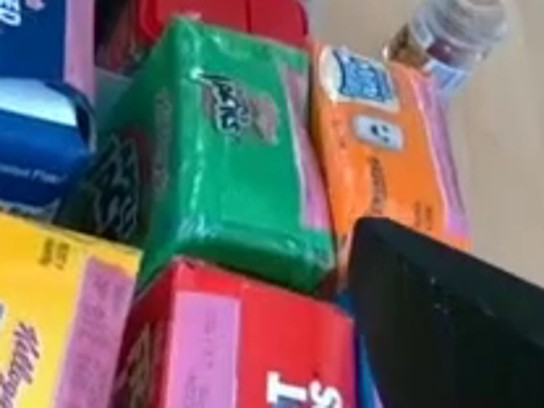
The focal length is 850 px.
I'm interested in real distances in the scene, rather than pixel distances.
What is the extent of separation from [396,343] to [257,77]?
131 mm

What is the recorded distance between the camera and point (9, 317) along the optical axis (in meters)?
0.152

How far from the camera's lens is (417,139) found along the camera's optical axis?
9.20 inches

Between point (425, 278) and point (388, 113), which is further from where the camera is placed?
point (388, 113)

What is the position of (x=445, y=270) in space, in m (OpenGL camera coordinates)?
(0.017, -0.006, -0.095)

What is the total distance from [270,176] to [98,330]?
0.062m

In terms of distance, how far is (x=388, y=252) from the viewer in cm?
10.2

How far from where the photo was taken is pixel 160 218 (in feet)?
0.671

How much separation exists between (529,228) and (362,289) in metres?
0.353

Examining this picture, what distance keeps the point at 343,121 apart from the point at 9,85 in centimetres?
8.9

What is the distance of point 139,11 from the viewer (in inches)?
11.42

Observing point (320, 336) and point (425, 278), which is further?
point (320, 336)

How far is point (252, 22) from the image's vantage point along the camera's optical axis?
0.307 metres

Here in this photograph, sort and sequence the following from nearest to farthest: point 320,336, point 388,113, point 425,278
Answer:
point 425,278 → point 320,336 → point 388,113

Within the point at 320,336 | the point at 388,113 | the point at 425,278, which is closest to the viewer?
the point at 425,278

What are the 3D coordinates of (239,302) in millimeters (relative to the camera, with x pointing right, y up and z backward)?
(-8, -20, -183)

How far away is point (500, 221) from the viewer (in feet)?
1.443

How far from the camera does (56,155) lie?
0.183 metres

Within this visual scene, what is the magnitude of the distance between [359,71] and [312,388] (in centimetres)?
9.8

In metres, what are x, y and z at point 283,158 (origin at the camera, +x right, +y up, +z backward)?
(0.002, 0.011, -0.210)

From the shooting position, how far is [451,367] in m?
0.092

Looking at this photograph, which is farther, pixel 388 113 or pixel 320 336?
pixel 388 113

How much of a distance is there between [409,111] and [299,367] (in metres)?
0.089
